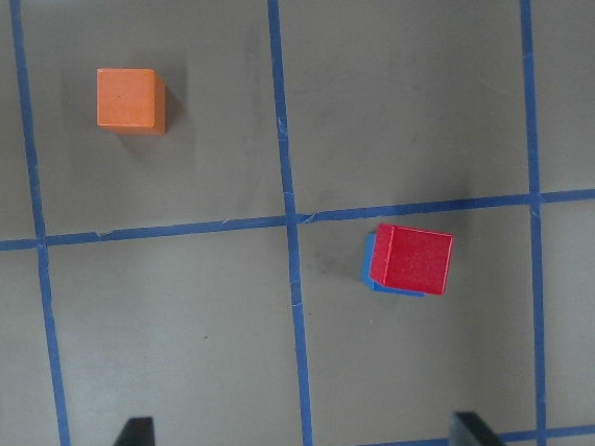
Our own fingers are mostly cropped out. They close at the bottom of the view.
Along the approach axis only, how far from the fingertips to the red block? 22.4cm
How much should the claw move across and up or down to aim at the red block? right 10.5cm; up 3.0cm
